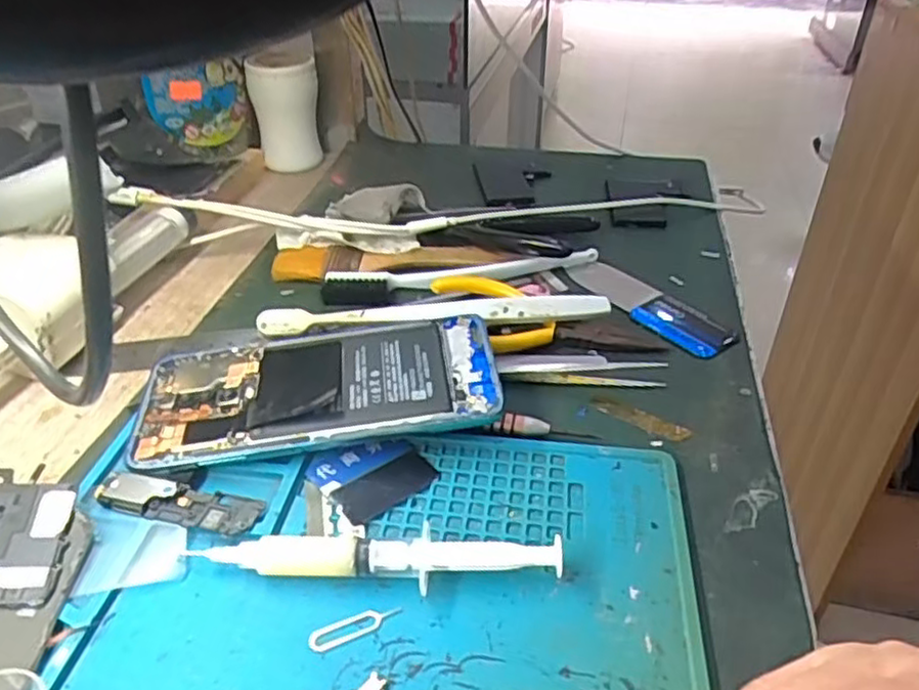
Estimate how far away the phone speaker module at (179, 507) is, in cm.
28.5
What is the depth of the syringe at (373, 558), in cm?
26.2
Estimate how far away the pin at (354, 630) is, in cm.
24.7
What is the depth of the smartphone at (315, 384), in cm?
32.9
